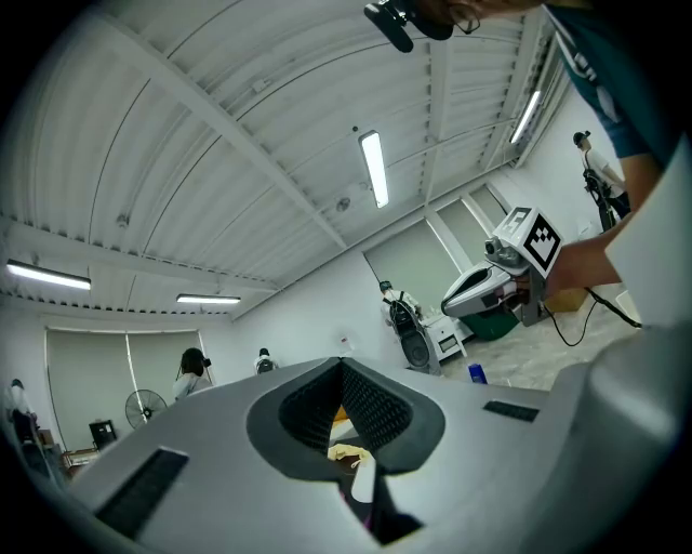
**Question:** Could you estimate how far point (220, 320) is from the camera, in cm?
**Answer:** Looks like 386.6 cm.

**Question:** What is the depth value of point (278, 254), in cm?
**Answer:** 282.6 cm or so.

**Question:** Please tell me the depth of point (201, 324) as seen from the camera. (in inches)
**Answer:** 131.0 in from the camera.

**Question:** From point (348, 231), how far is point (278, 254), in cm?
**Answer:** Just about 143.7 cm.

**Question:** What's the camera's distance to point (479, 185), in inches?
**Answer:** That's 116.4 in.

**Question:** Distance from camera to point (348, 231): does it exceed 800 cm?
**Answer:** no

